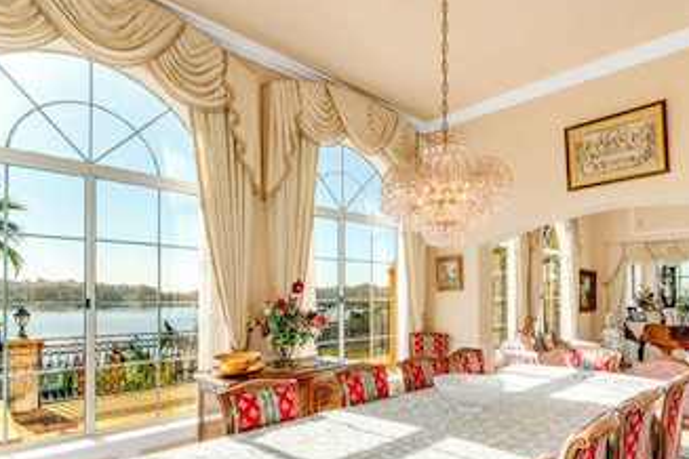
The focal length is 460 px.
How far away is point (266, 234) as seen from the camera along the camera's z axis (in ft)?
12.8

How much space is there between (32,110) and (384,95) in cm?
297

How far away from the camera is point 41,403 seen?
2.92m

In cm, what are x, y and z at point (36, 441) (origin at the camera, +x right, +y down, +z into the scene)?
(-188, 134, 288)

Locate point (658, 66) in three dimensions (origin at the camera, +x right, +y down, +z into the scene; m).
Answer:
(2.52, -1.26, 3.72)

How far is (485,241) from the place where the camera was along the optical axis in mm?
4845

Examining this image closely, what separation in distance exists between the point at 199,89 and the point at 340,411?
2.42m

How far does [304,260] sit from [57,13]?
2166 mm

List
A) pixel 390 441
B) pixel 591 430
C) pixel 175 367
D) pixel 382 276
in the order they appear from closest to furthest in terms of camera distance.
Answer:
1. pixel 591 430
2. pixel 390 441
3. pixel 175 367
4. pixel 382 276

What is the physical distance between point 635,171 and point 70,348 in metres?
4.38

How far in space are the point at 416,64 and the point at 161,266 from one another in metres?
2.70

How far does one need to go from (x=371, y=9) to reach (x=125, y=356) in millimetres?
2973

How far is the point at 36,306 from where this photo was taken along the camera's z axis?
9.70 feet

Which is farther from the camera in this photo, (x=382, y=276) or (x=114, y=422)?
(x=382, y=276)

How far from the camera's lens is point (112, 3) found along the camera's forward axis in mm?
3170

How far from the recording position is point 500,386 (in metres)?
2.34

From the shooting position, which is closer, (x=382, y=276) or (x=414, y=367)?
(x=414, y=367)

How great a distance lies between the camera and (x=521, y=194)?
4533 millimetres

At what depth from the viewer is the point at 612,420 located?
1.55 m

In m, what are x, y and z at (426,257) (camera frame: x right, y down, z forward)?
(0.98, 0.38, 5.30)

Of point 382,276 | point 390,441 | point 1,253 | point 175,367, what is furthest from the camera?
point 382,276

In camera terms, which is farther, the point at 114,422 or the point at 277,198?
the point at 277,198

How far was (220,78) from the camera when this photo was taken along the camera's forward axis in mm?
3620
